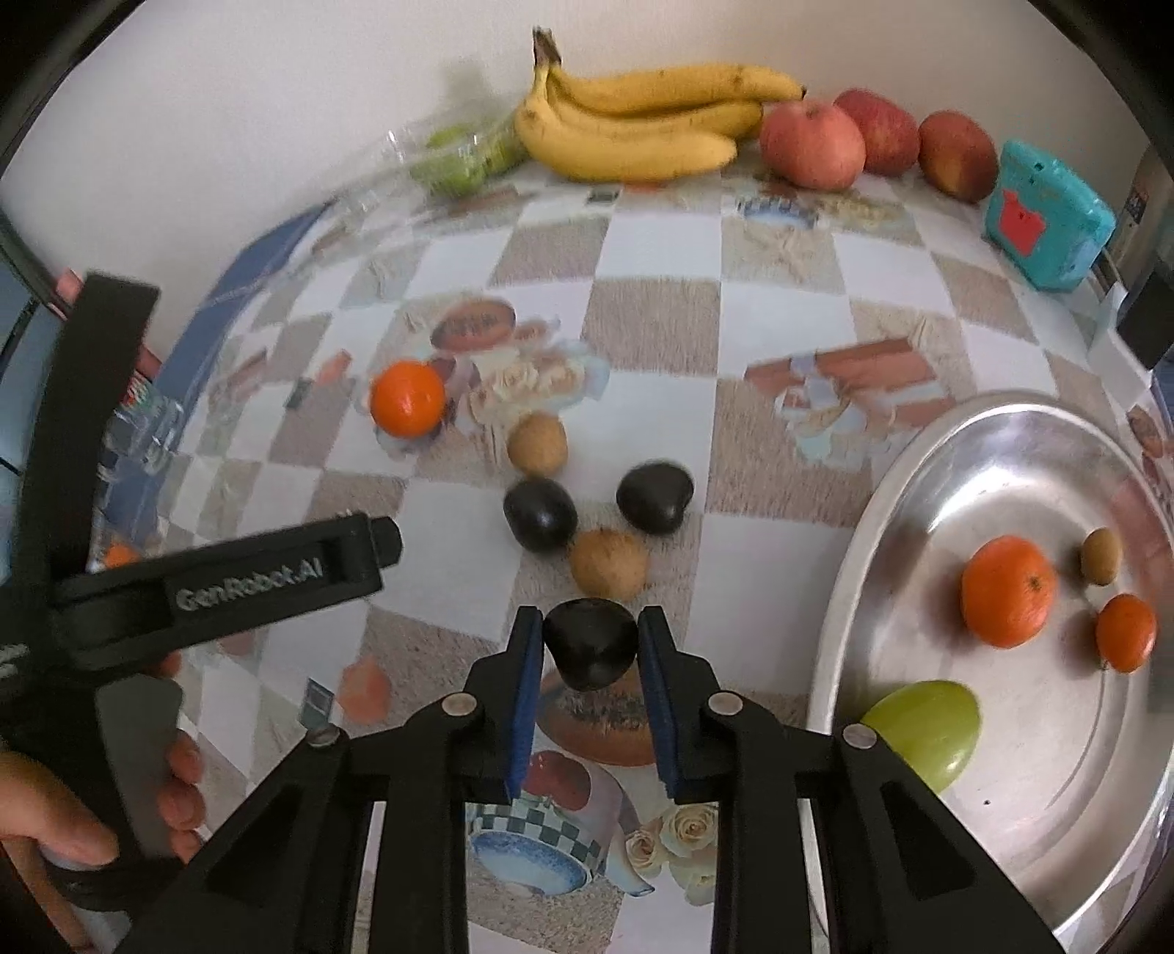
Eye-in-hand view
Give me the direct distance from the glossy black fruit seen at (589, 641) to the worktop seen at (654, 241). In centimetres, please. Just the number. 21.5
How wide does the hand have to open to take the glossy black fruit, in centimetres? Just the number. 2.5
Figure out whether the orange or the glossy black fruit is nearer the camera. glossy black fruit
